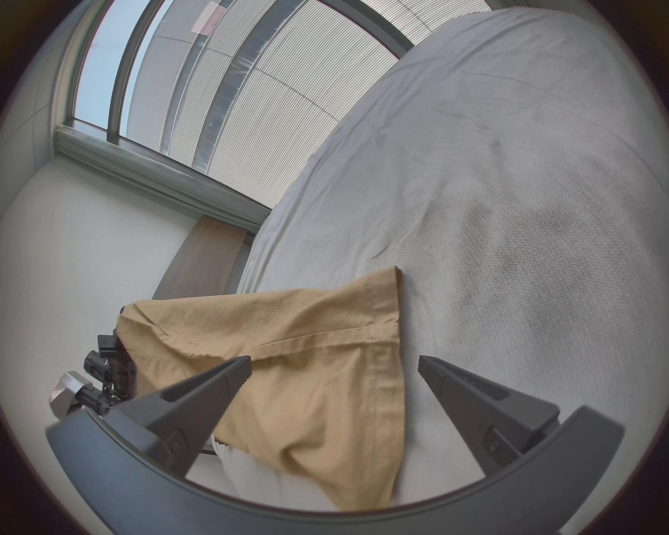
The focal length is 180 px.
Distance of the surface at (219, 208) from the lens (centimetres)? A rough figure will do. 115 cm
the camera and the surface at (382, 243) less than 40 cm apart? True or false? true
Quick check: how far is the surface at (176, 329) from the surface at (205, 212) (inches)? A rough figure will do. 53 in
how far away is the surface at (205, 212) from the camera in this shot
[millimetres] 1159 mm
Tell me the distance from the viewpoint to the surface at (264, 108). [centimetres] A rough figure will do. 81 cm
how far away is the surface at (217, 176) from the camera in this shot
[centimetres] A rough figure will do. 110 cm
